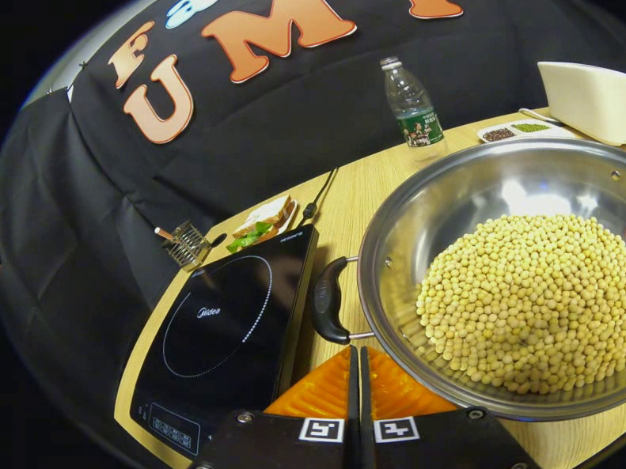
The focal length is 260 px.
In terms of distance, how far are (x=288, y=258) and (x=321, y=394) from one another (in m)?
0.19

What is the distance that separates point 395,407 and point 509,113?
29.46 inches

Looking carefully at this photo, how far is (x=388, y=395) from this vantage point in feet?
0.27

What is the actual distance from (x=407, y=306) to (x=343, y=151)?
55.5cm

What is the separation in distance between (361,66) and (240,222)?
0.53 m

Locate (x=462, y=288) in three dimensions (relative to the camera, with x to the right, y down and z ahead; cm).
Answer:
(11.5, 4.8, 16.8)

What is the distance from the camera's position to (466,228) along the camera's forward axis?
0.21 metres

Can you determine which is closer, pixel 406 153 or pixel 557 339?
pixel 557 339

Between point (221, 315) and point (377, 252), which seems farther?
point (221, 315)

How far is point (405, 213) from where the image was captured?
20.8cm

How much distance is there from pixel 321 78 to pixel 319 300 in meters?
0.59

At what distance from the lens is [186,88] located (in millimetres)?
532

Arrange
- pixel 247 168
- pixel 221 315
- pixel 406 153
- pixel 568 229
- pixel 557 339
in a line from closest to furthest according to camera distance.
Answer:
pixel 557 339
pixel 568 229
pixel 221 315
pixel 406 153
pixel 247 168

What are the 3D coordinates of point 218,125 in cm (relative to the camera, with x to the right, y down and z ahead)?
(-27.6, -34.1, 61.7)

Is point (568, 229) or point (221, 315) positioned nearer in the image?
point (568, 229)

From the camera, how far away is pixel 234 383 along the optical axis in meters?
0.16

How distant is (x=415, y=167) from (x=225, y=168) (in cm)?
54.4

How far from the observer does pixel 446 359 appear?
0.425ft

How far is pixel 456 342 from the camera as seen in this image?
5.33 inches

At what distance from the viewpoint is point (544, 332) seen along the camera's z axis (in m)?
0.10

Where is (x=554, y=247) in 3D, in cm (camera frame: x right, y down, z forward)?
(19.1, 1.1, 13.4)

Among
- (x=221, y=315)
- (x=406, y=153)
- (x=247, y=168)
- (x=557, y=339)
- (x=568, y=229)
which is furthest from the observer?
(x=247, y=168)

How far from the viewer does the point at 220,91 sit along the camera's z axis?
1.796ft
